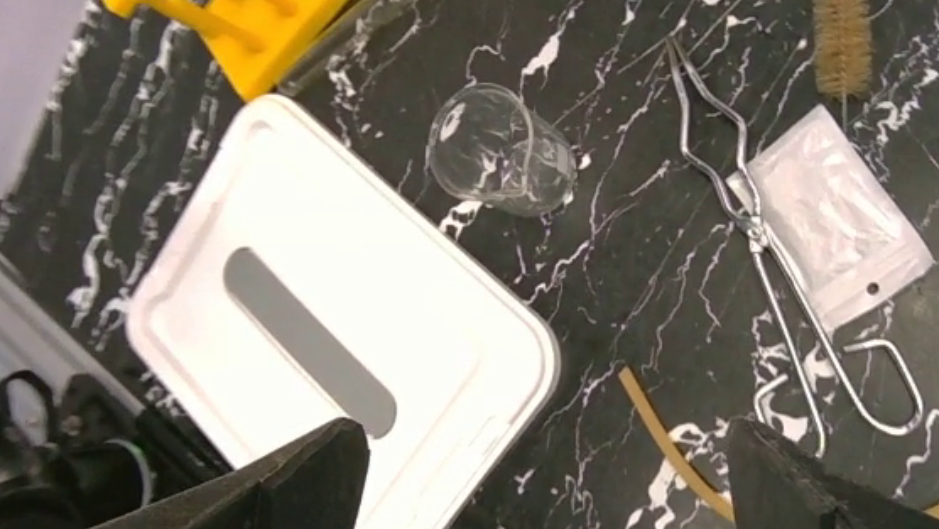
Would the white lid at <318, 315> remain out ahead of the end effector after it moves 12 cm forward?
yes
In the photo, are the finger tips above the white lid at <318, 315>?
no
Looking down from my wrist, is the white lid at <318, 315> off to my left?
yes
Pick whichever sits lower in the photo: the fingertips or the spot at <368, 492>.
the spot at <368, 492>
